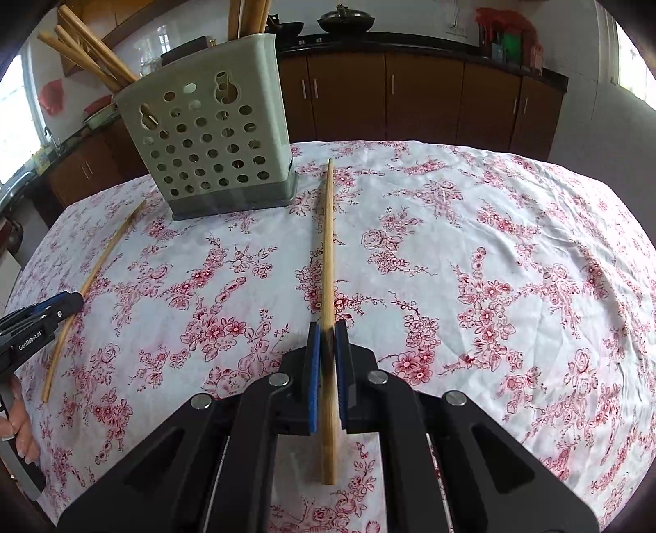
Compute the norm of the vector from point (420, 350) to the grey-green perforated utensil holder at (213, 144). The distance is about 19.7 cm.
what is distance of the grey-green perforated utensil holder at (213, 144) to the camera The grey-green perforated utensil holder at (213, 144) sits about 16.3 cm away.
Distance from point (322, 291) to point (312, 443)? I get 8.3 cm.
Kindly provide the distance between point (458, 438) and point (233, 63). 20.9 cm or so.
Depth to point (312, 443), please. About 9.5 cm.
Estimate depth: point (233, 63). Point (233, 63) sits about 11.4 cm away.
what depth is point (420, 350) at That's 12.0 cm.
Depth estimate for point (458, 438), please. About 4.9 cm from the camera.
